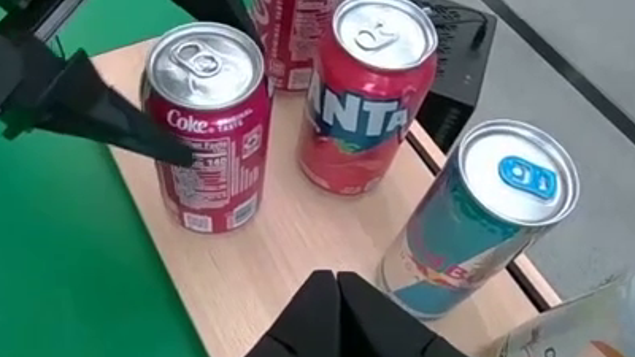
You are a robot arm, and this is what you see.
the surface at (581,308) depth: 21 cm
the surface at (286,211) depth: 35 cm
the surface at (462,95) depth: 87 cm
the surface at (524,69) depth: 175 cm
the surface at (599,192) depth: 151 cm
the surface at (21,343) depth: 32 cm
